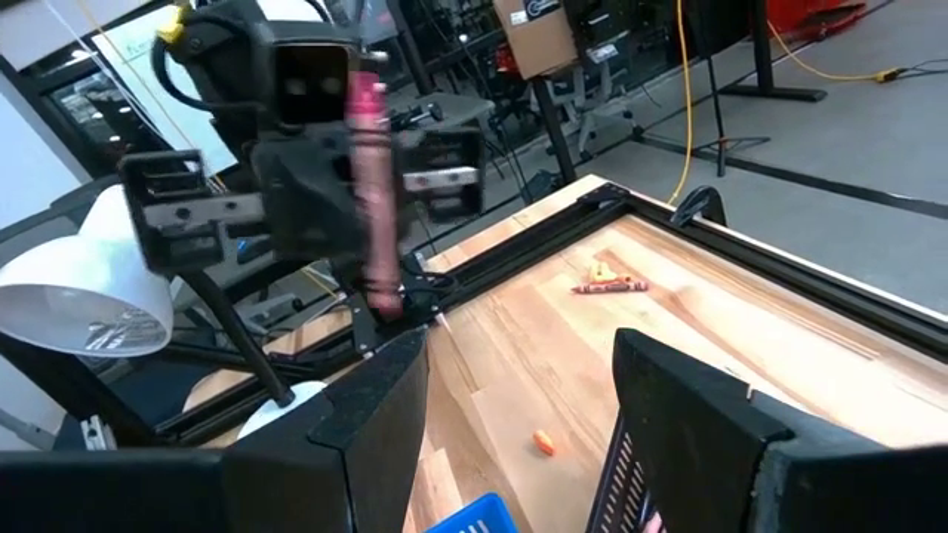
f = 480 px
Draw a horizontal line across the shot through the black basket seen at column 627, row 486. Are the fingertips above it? yes
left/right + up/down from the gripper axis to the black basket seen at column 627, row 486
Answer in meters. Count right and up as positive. [0.09, -0.20]
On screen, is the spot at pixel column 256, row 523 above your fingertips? no
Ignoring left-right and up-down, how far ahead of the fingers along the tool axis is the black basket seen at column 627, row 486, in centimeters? 16
